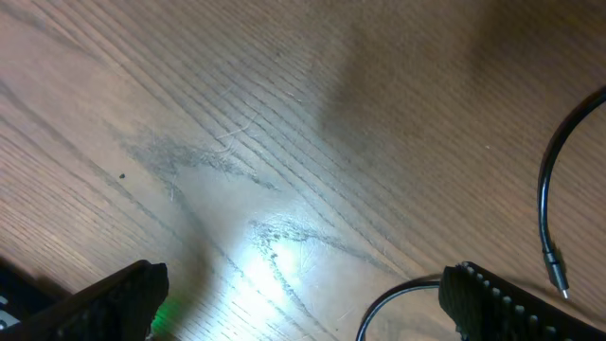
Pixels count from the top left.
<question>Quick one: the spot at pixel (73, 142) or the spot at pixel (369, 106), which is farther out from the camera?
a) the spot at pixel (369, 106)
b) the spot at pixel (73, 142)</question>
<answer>b) the spot at pixel (73, 142)</answer>
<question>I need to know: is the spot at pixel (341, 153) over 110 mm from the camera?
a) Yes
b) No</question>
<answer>a) Yes</answer>
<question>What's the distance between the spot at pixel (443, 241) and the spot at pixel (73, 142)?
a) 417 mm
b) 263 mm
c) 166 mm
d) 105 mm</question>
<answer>b) 263 mm</answer>
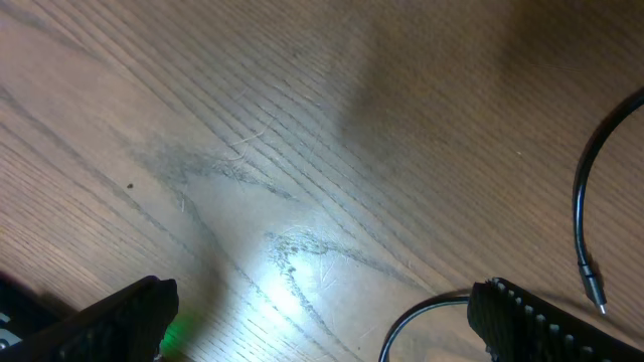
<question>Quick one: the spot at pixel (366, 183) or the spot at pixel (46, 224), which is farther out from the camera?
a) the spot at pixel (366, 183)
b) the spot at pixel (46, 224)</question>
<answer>b) the spot at pixel (46, 224)</answer>
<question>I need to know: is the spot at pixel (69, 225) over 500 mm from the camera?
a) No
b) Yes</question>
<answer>a) No</answer>
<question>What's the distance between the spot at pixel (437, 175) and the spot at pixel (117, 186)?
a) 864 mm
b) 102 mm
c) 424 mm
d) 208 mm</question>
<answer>d) 208 mm</answer>
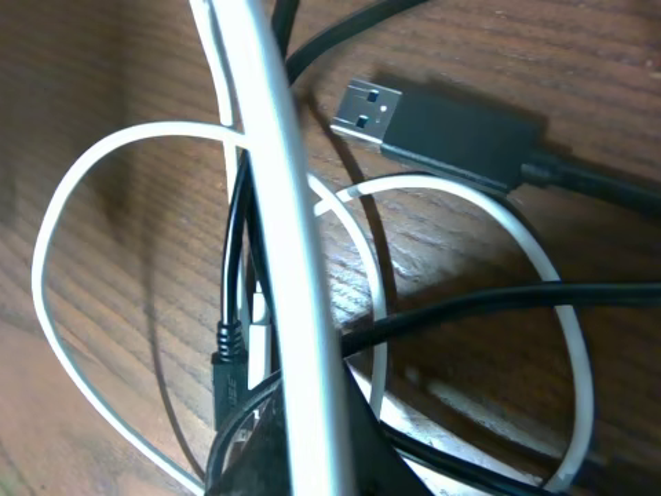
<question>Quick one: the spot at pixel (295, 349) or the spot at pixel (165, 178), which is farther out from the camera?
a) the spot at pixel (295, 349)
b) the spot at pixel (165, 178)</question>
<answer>b) the spot at pixel (165, 178)</answer>
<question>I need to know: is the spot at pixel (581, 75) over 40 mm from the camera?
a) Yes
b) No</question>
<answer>a) Yes</answer>
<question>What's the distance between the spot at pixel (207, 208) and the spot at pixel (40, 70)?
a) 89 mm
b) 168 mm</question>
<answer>a) 89 mm</answer>
